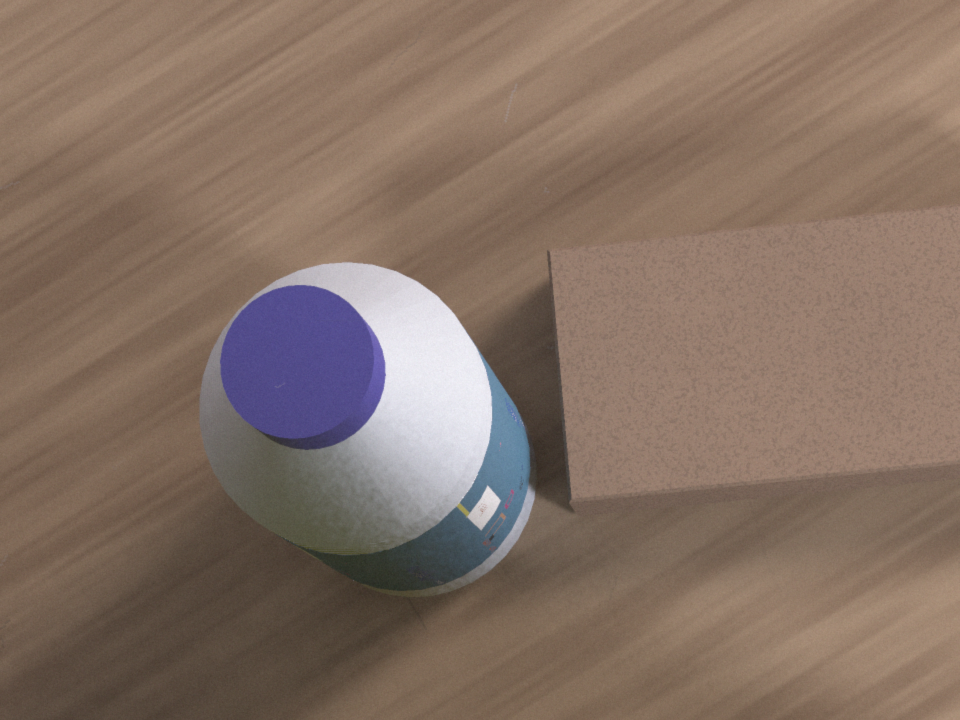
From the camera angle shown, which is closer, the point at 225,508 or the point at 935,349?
the point at 935,349

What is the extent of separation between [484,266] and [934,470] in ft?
0.41

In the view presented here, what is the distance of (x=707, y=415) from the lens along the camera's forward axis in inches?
22.31

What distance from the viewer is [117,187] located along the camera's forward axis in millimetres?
625

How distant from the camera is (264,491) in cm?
49.1

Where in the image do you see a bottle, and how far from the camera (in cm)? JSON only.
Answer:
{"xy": [368, 430], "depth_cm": 47.5}

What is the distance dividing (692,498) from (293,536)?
120 millimetres

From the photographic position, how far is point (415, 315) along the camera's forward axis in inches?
19.41

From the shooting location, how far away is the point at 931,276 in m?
0.57

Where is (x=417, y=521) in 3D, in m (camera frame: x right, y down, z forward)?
(-0.013, 0.033, 0.496)

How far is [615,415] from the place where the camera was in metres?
0.57

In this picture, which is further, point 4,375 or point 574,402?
point 4,375

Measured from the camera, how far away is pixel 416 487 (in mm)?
490

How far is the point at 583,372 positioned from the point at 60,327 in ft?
0.46

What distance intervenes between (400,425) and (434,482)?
1.8cm

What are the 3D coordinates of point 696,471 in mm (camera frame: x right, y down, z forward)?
(51, 26, 564)

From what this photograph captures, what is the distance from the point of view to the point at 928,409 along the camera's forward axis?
0.56m
